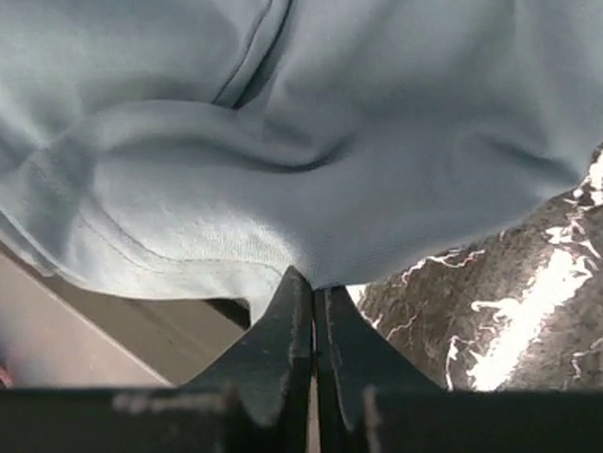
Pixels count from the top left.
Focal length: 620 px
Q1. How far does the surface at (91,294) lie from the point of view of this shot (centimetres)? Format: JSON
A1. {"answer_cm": 44.6}

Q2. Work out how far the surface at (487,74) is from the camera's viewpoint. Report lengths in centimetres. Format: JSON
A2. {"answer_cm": 17.4}

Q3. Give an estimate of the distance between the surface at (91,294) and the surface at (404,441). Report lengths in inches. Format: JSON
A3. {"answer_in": 17.4}

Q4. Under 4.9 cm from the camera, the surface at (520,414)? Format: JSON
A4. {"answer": true}

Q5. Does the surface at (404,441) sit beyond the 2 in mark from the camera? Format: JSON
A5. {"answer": false}

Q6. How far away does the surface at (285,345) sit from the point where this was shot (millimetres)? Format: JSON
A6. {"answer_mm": 96}

